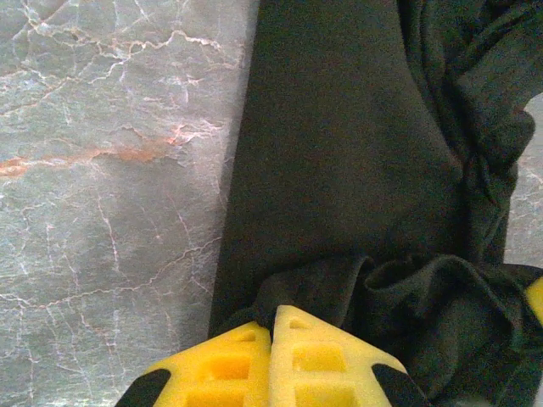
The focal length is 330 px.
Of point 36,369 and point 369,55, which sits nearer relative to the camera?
point 36,369

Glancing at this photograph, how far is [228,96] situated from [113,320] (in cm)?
10.2

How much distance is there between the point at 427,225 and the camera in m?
0.17

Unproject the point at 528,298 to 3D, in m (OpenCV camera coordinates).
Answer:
(0.115, 0.042, 0.146)

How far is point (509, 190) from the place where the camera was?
167 millimetres

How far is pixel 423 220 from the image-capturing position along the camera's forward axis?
6.70 inches

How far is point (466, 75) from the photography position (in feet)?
0.50

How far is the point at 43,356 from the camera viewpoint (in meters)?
0.13

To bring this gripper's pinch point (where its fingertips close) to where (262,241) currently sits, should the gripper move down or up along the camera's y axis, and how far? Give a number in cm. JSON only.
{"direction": "up", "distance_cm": 1.9}

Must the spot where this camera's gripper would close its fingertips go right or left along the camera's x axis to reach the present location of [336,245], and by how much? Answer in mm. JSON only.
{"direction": "right", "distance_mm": 31}

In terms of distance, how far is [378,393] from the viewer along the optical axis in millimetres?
54

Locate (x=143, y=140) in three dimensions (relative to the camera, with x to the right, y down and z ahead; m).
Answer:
(-0.048, -0.025, 0.130)

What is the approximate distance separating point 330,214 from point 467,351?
0.09 m

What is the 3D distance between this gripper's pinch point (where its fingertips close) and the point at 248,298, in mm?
52

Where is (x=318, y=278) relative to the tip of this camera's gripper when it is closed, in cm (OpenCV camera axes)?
(1.9, -0.5, 4.1)

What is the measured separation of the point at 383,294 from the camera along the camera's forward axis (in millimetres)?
138

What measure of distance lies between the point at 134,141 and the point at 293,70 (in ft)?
0.24

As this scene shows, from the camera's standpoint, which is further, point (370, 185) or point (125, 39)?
point (370, 185)

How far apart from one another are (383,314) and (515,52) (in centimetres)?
13.6

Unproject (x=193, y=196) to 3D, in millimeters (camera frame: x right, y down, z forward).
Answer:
(-31, -3, 138)

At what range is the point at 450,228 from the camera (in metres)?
0.17

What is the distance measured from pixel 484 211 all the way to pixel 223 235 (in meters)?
0.13

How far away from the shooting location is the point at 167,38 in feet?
0.42

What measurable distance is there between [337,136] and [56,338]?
142 millimetres
